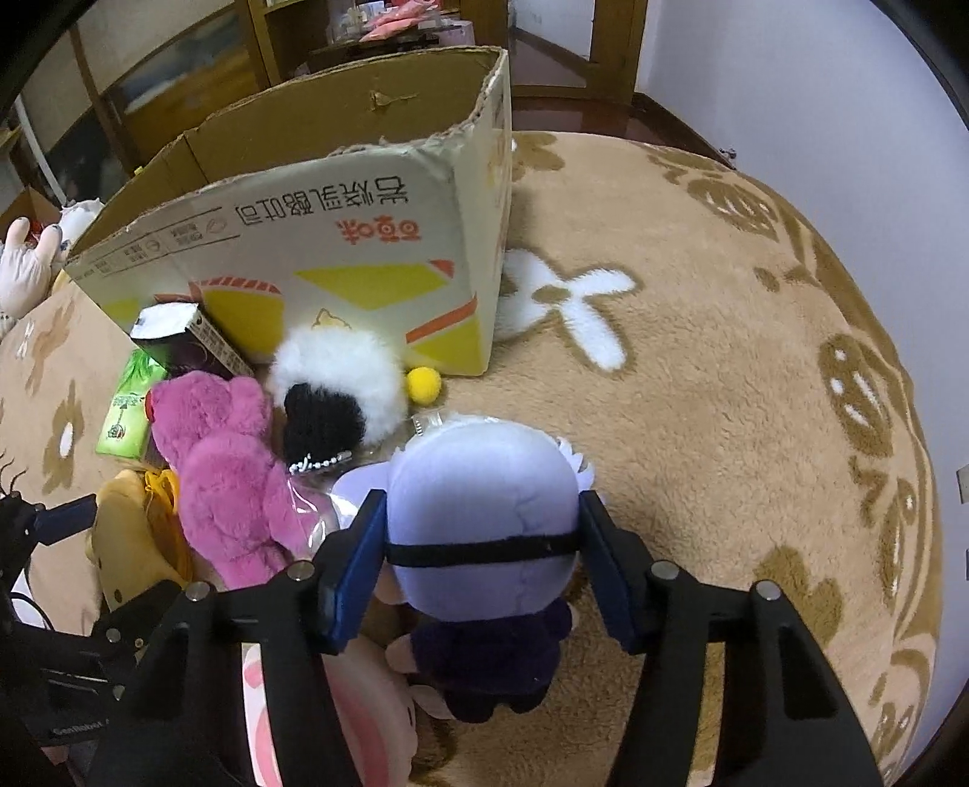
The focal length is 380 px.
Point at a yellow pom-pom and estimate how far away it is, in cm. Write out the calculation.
Location: (424, 385)
Edge pixels: (423, 367), (423, 407)
Span in the image = 407 − 367 = 40 px
Real span ≈ 1.7 cm
Depth = focal length × real span / span in the image = 380 × 1.7 / 40 = 16.1 cm
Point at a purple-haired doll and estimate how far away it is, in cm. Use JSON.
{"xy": [479, 479], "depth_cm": 9.3}
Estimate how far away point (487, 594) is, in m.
0.089
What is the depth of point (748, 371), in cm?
15.9
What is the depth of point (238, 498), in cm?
11.6
